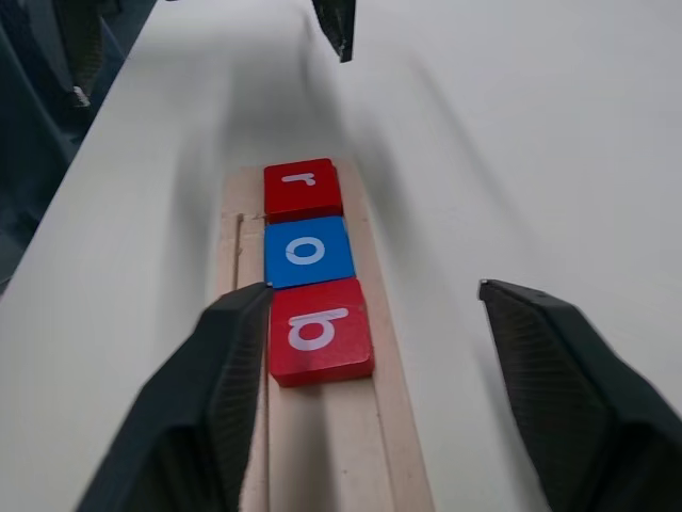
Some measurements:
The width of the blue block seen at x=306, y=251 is 3.1 centimeters.
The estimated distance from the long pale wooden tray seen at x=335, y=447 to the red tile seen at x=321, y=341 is 3.1 centimeters.
